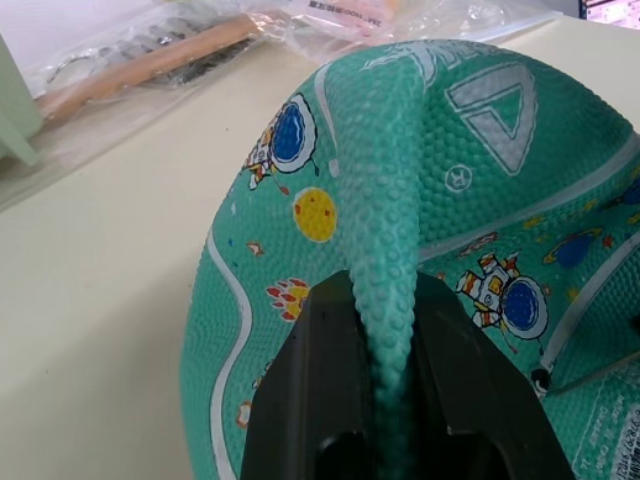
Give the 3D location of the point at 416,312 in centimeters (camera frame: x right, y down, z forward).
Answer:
(1.4, 1.0, 7.0)

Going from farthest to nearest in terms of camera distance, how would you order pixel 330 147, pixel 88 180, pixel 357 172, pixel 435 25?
1. pixel 435 25
2. pixel 88 180
3. pixel 330 147
4. pixel 357 172

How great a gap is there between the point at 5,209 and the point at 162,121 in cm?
13.4

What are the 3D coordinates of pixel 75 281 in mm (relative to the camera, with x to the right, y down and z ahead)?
(-137, 24, 276)

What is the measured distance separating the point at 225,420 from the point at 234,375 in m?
0.011

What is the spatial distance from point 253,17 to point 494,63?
0.407 metres

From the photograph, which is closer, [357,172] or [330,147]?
[357,172]

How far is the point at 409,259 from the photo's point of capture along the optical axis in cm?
7.3

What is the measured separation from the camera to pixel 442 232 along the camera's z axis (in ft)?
0.359

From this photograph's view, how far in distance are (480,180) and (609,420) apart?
0.260 feet

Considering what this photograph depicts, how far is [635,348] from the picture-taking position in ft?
0.456

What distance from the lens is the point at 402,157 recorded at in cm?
7.9

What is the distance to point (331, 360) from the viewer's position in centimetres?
6.2

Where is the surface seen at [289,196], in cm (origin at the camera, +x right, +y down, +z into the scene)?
(-0.7, -1.0, 11.7)

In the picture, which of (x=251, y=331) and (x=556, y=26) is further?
(x=556, y=26)

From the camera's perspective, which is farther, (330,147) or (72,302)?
(72,302)

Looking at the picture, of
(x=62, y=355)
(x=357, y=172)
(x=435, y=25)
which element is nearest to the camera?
(x=357, y=172)

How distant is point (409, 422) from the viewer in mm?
65

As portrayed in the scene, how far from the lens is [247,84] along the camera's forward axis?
440 millimetres

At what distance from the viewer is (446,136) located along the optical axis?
104 millimetres

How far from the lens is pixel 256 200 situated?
12.4 centimetres

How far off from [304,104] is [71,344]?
0.197 meters
